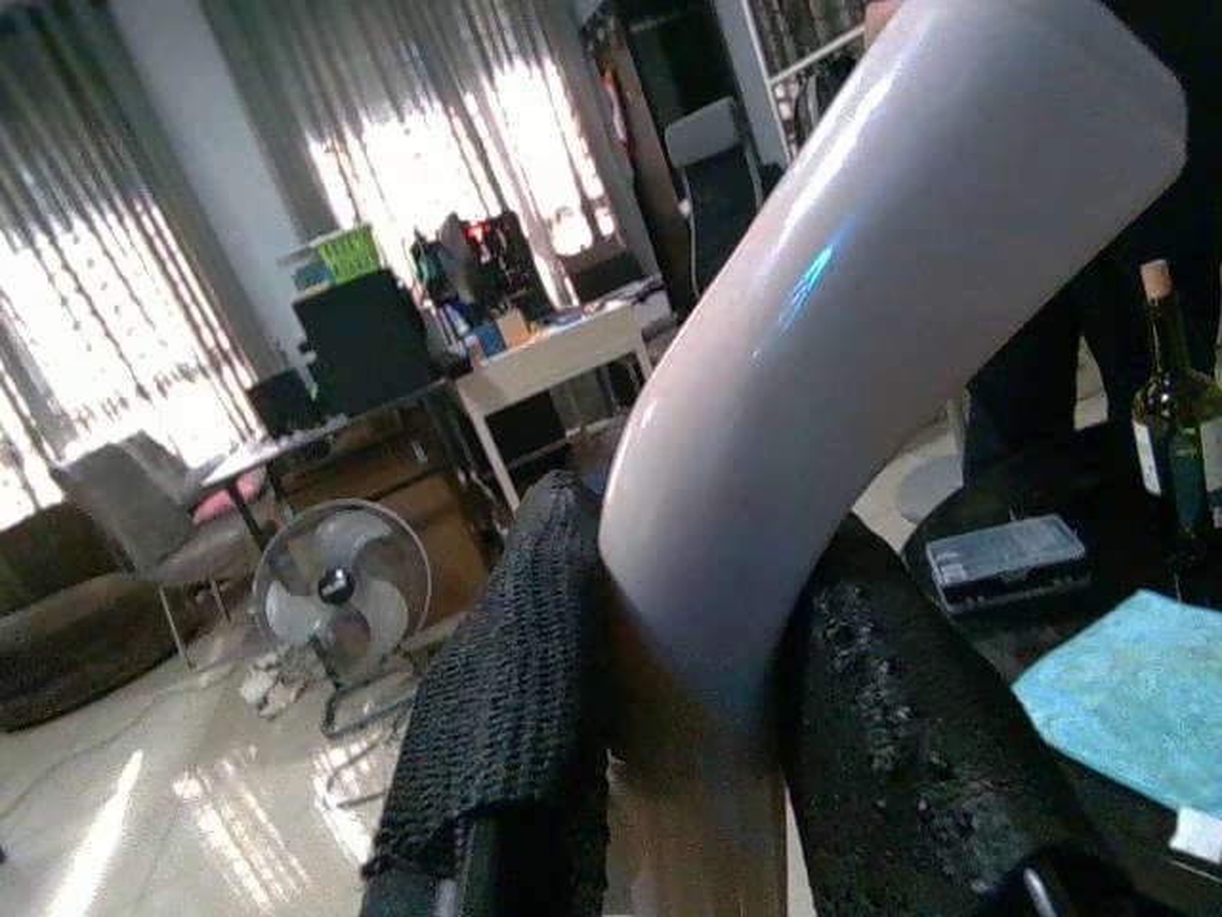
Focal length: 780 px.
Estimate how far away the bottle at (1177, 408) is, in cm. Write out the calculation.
Actual size ≈ 22.9 cm
Edges: (1177, 297), (1177, 535)
Size in pixels = 535 - 297 = 238 px
Depth = focal length · actual size / size in pixels = 780 · 22.9 / 238 = 75.1 cm
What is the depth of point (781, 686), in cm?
7.4
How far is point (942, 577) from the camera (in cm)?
80.1
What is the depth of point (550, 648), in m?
0.066
